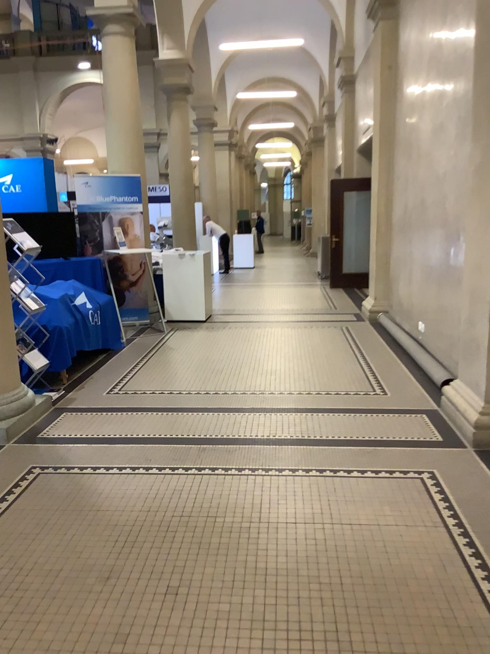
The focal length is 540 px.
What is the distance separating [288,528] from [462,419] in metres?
1.81

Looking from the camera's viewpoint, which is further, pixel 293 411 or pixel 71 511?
pixel 293 411

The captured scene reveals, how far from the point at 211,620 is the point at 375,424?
6.84ft

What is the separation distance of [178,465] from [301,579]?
1240 millimetres

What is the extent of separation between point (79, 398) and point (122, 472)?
4.64ft

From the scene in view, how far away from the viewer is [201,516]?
2.67 metres

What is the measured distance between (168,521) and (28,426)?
1.68m

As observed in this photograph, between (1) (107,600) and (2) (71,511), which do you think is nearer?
(1) (107,600)

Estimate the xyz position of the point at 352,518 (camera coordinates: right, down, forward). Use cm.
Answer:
(53, 97, 262)

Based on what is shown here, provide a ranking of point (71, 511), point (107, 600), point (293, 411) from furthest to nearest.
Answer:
point (293, 411), point (71, 511), point (107, 600)

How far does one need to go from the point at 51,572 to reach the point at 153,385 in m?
2.46

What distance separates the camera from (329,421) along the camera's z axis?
3.85 meters

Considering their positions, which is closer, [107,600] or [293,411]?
[107,600]

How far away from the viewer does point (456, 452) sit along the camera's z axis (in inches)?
131

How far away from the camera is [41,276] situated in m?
4.68

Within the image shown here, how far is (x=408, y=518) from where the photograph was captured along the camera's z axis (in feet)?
8.55

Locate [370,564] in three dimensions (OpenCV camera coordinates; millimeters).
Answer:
(533, 1033, 2279)

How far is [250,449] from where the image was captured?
3.45 metres

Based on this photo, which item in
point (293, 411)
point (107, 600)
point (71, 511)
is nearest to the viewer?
point (107, 600)

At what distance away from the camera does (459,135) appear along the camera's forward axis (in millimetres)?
4410

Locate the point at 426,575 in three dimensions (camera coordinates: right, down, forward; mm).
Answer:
(746, 1042, 2207)

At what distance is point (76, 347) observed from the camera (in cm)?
497

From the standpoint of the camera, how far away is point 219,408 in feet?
13.7
